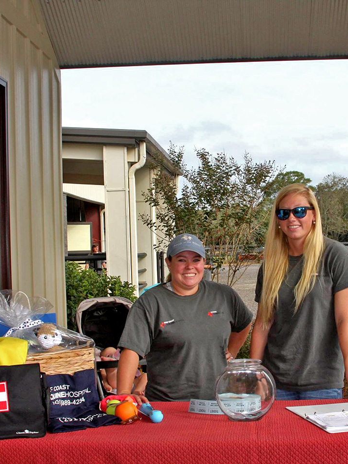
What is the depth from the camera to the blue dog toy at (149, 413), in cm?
221.8
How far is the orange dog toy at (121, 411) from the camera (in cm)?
220.3
